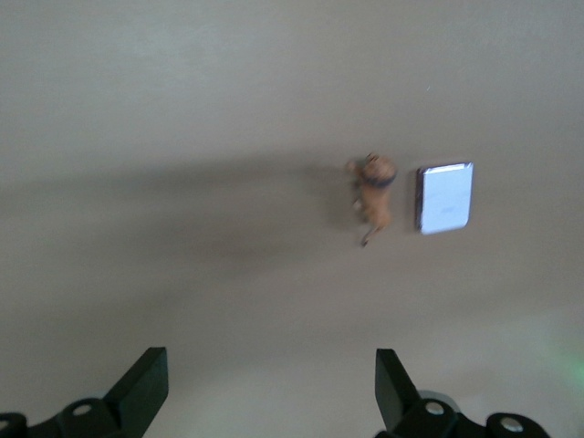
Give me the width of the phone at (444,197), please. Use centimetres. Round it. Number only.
8
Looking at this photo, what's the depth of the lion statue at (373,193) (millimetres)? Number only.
406
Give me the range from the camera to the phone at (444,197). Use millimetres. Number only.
463
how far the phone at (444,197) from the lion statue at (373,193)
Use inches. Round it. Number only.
5
